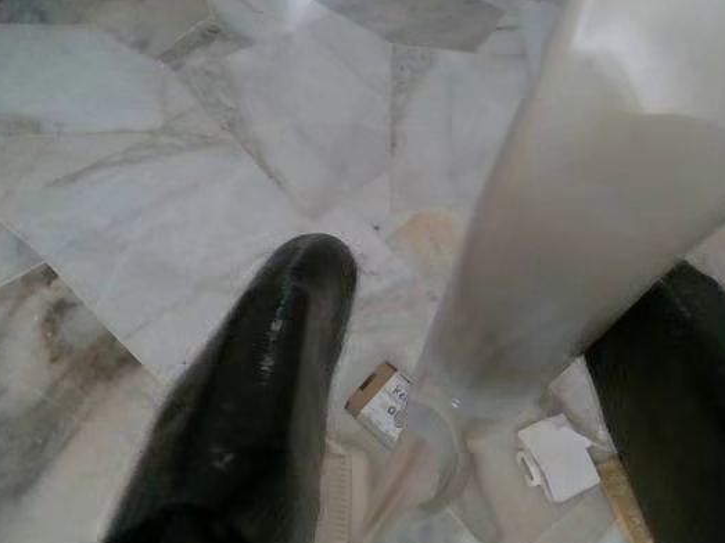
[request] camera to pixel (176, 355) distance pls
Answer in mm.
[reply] 841 millimetres.
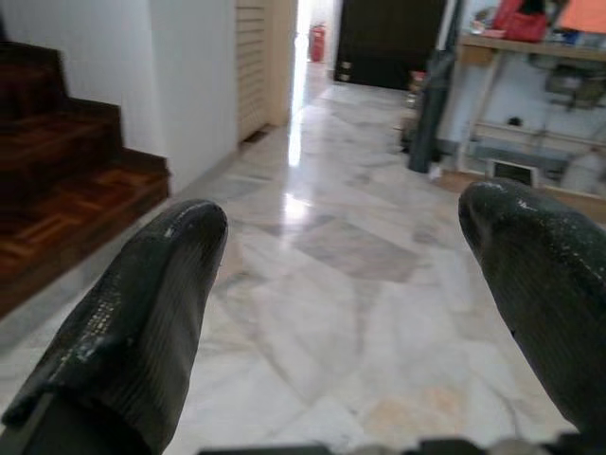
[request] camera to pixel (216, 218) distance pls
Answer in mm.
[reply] 93 millimetres.
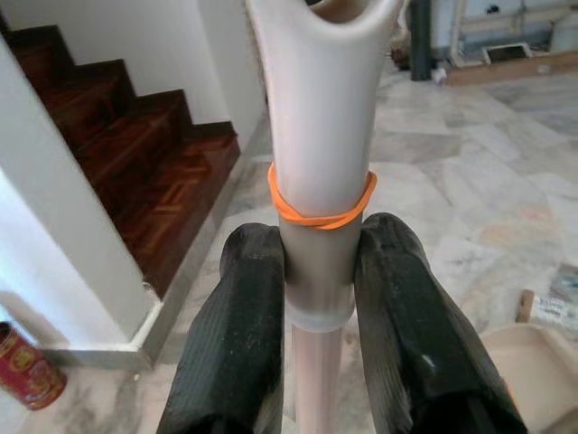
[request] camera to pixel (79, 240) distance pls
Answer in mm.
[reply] 840 millimetres.
